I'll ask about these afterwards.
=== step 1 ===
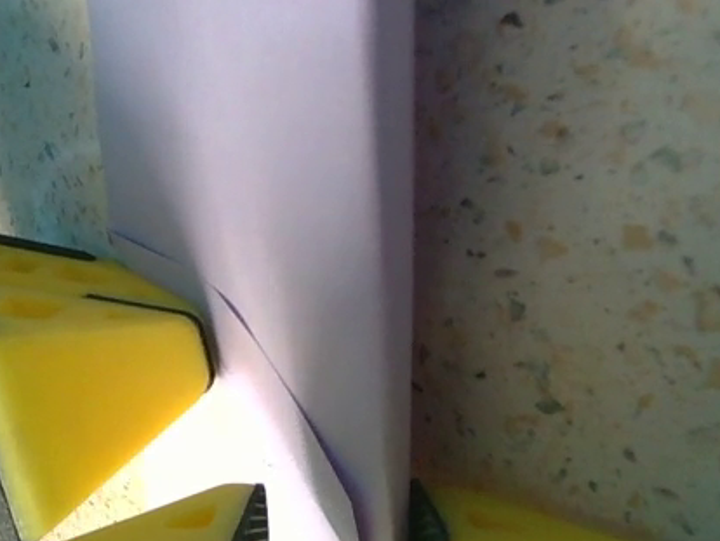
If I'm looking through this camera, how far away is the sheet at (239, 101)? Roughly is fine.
4 in.
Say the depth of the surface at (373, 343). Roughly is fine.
3 in.
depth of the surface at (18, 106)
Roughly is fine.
6 in.
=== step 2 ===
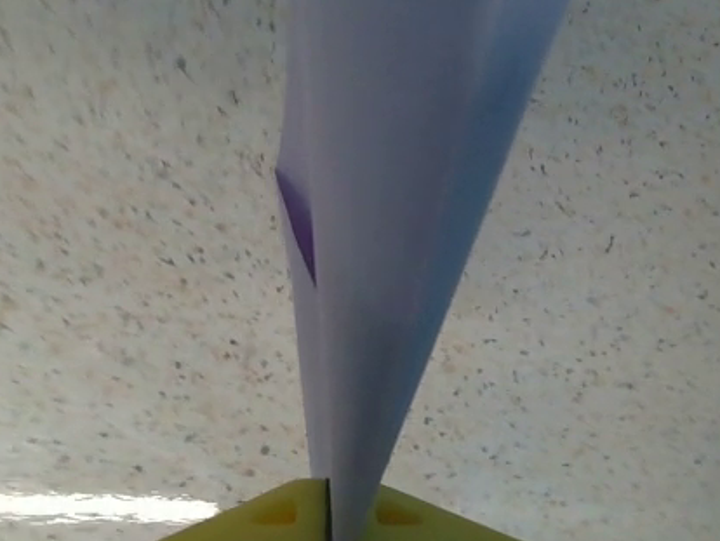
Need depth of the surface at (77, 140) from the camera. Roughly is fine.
9 in.
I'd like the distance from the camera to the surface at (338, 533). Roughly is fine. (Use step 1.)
4 in.
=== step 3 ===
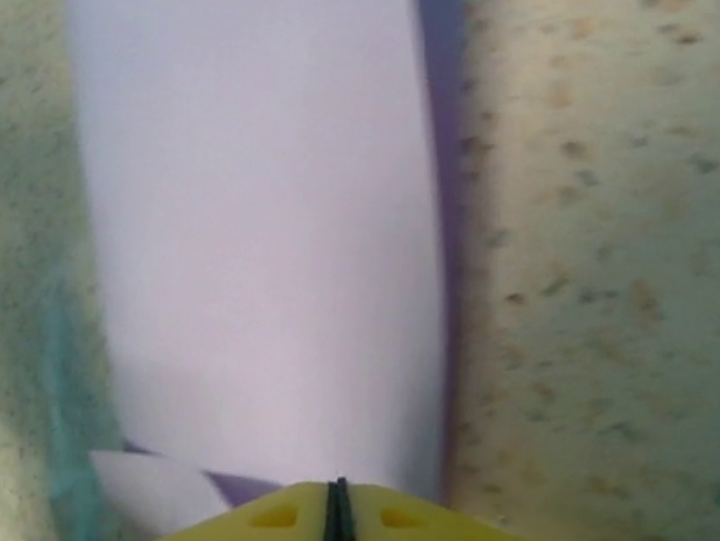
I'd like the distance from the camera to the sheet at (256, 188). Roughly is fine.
5 in.
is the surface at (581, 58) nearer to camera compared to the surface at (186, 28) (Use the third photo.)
Yes.
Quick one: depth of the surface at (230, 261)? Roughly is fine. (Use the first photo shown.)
4 in.
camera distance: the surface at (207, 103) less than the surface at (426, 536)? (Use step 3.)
No.
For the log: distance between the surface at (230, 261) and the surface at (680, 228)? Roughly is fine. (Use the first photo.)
3 in.
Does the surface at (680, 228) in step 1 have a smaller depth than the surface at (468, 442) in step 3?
Yes.
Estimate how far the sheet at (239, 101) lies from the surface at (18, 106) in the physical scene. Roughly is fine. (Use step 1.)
4 in.
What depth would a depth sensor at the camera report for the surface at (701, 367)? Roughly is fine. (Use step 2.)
13 in.
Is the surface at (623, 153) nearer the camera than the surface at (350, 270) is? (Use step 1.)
Yes.
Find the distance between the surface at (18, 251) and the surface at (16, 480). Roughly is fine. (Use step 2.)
3 in.
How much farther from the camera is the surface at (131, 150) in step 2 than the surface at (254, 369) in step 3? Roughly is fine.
4 in.
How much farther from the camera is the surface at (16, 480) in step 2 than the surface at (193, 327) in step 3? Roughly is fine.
4 in.
